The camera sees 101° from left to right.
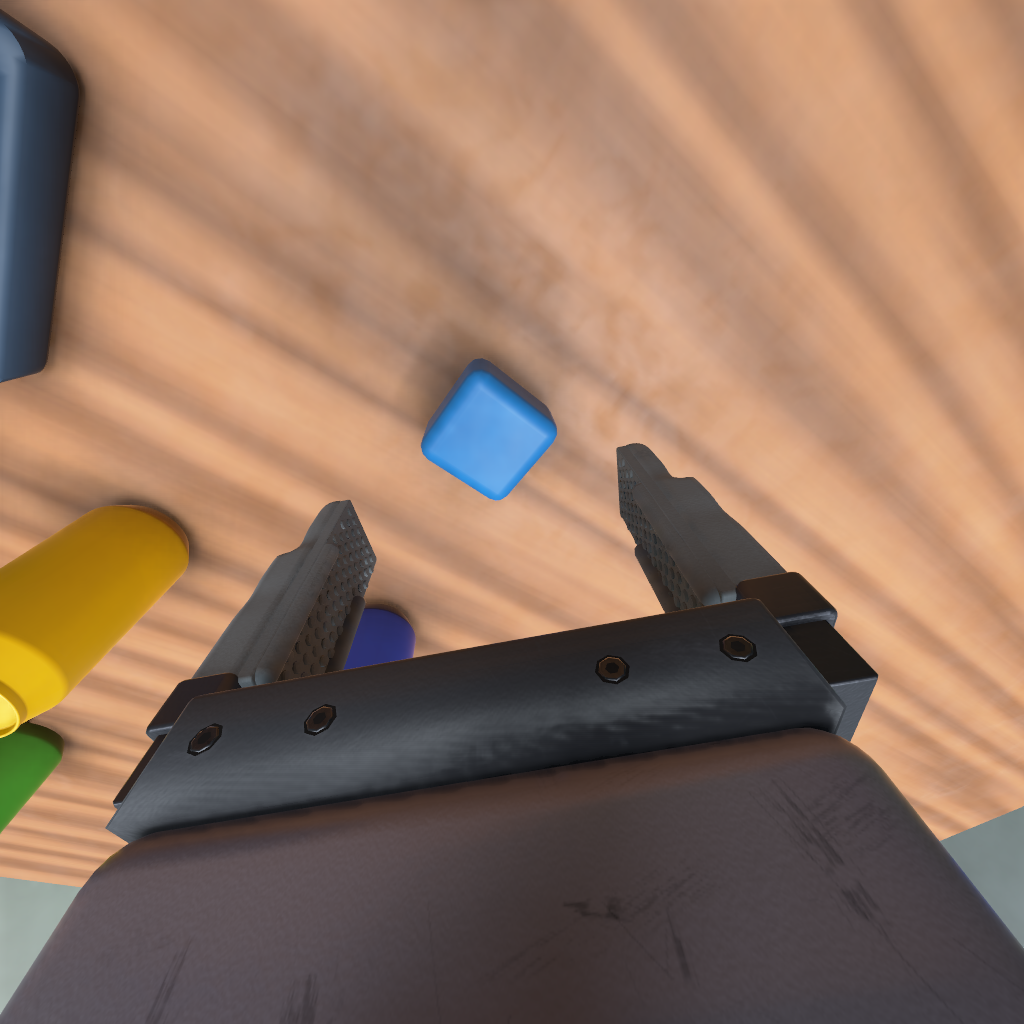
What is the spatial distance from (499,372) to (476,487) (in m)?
0.060

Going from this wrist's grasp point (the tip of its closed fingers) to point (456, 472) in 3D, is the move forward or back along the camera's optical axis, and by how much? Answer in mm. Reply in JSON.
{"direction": "forward", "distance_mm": 62}

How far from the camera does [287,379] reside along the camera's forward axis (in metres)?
0.224

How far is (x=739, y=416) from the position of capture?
250 mm

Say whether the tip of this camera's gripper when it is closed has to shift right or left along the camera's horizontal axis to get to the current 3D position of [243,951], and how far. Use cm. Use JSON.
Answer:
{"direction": "left", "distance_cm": 1.7}

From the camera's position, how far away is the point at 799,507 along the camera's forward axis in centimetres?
28.7

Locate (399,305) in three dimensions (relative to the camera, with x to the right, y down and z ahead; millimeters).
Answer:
(-56, -104, 208)

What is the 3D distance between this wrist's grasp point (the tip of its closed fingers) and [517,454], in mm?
64

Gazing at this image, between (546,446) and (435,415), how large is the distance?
0.198ft

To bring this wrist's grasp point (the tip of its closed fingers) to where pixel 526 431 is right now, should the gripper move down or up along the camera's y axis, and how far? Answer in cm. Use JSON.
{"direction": "up", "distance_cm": 3.8}

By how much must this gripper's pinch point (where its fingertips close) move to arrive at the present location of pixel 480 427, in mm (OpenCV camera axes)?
(-7, -39, 49)

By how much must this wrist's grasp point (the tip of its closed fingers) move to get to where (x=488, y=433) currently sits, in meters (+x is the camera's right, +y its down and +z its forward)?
(-0.003, -0.036, 0.051)

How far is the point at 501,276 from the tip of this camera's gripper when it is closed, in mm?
125

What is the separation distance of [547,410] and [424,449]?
68 millimetres

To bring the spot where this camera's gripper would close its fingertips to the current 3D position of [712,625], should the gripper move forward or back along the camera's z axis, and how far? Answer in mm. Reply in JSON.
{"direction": "back", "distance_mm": 91}

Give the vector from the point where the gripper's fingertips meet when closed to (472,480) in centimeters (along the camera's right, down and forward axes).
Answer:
(-1.2, -1.4, 6.4)

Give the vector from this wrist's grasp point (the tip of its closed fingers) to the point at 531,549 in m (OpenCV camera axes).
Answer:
(0.022, 0.029, 0.139)

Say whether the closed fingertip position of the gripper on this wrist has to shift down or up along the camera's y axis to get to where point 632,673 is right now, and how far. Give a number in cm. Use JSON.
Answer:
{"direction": "down", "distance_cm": 2.5}

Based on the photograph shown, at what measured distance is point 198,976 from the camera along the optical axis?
0.039m

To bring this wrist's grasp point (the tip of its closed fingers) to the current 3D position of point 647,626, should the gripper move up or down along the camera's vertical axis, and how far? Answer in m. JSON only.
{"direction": "down", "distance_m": 0.020}
